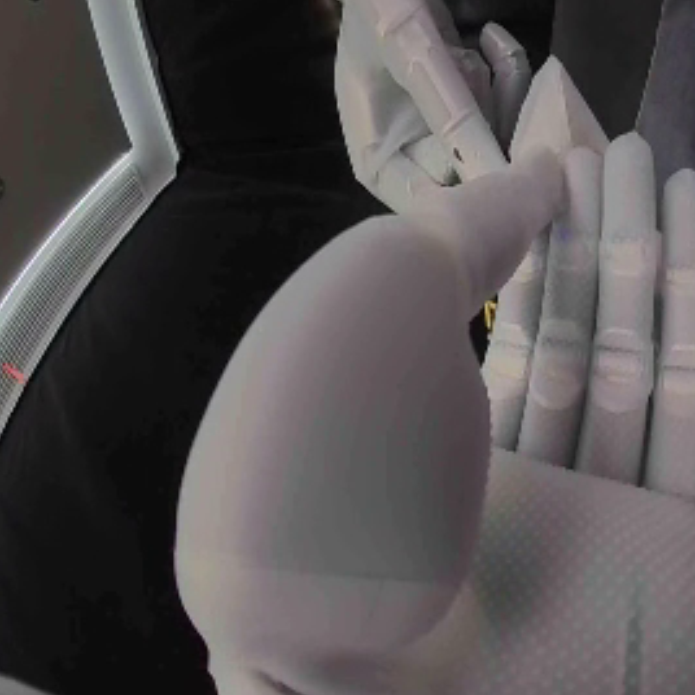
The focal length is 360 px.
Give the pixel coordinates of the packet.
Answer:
(564, 117)

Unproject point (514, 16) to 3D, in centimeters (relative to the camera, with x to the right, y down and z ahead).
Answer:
(43.8, -75.6, 73.4)

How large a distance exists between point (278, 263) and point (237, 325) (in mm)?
219

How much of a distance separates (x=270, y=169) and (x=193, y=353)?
2.264 feet

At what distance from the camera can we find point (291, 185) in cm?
134.4

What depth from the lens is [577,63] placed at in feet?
1.081

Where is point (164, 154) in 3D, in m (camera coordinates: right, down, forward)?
(-0.907, -0.681, 1.502)

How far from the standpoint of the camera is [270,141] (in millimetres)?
1385

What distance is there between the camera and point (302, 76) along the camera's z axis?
114.6 centimetres

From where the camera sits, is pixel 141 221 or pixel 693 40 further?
pixel 141 221

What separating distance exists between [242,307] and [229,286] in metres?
0.100

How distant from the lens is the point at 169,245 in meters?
1.350

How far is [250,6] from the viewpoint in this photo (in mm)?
1024

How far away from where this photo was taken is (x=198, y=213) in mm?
1392

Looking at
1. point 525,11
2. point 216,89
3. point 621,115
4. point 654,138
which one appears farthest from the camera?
point 216,89

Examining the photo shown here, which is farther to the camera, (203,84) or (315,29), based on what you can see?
(203,84)

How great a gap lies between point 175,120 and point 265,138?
20.91 inches

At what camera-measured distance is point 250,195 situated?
4.495 feet
